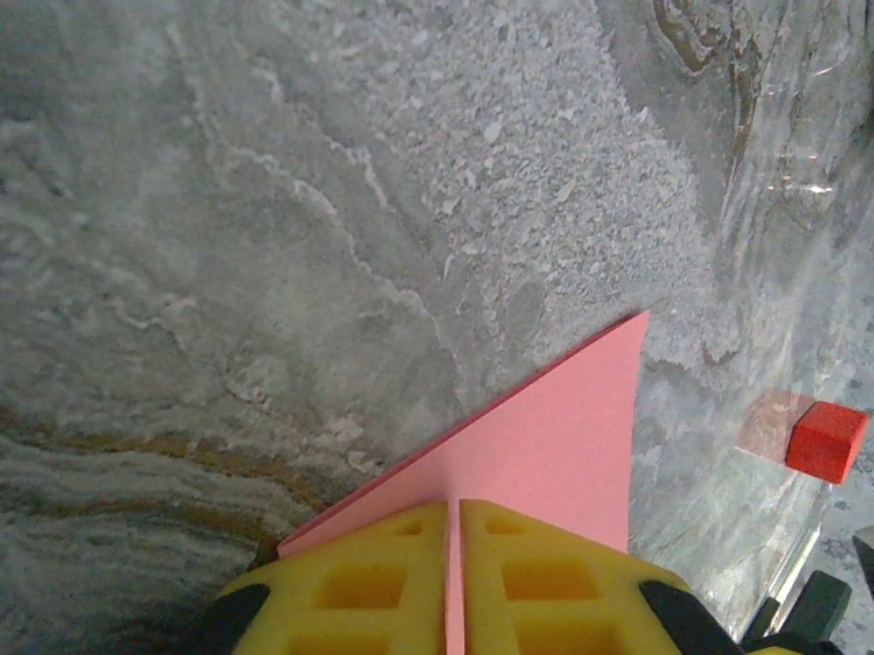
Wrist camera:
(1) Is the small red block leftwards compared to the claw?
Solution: nope
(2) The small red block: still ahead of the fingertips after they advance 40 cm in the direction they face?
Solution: nope
